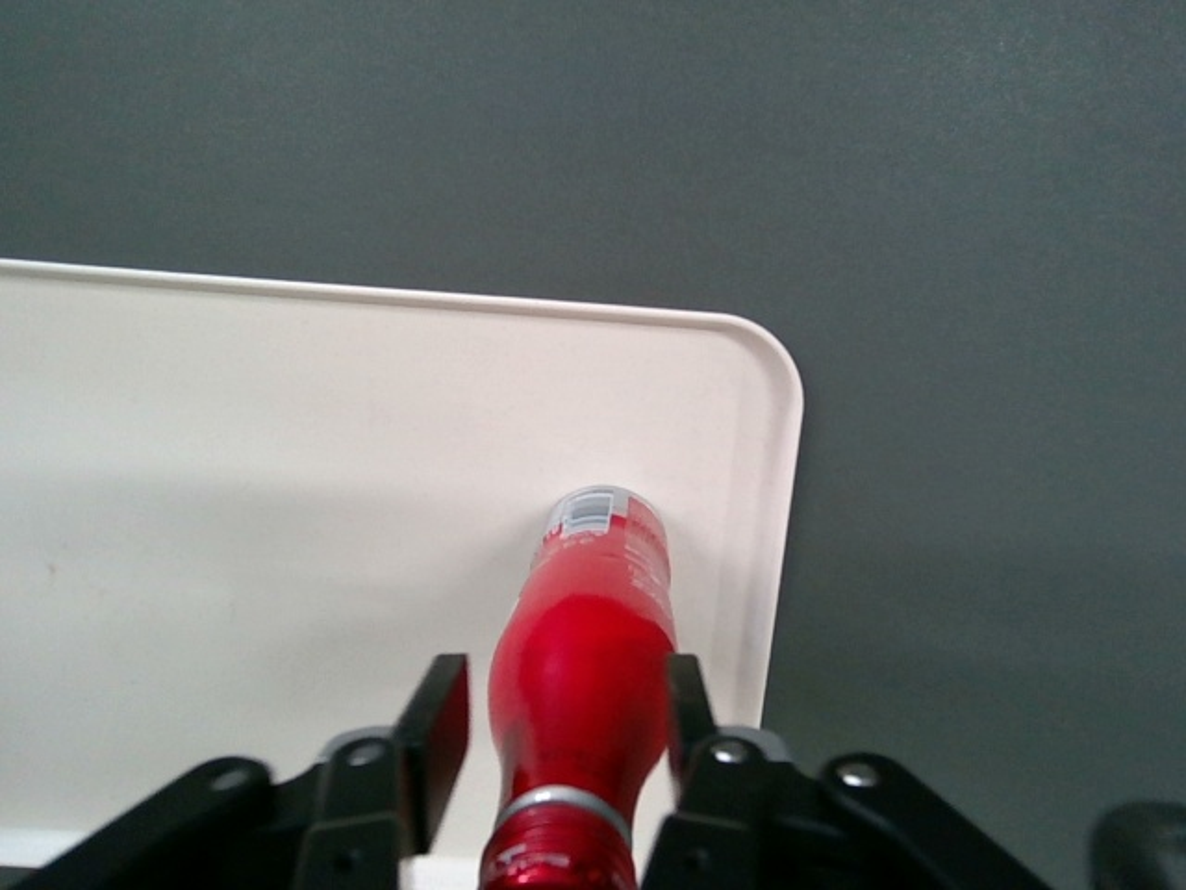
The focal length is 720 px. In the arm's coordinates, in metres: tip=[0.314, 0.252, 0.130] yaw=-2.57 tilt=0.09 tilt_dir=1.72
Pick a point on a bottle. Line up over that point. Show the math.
Bottle: at (579, 668)
Spot straight below the gripper: (556, 691)
Gap right in the image ~ 0.005 m
Gap up in the image ~ 0.008 m
Image right, in the arm's axes = (cos(yaw), sin(yaw)) = (cos(-2.57), sin(-2.57)) = (-0.841, -0.541)
Image up, in the arm's axes = (-sin(yaw), cos(yaw)) = (0.541, -0.841)
Move = gap right * image right + gap up * image up = 0.005 * (-0.841, -0.541) + 0.008 * (0.541, -0.841) = (0.000, -0.009) m
New position = tip + move = (0.314, 0.252) + (0.000, -0.009) = (0.314, 0.243) m
Distance to move = sqrt(0.000**2 + (-0.009)**2) = 0.009 m
Lined up before moving (within 0.02 m)? 0.009 < 0.02, so yes
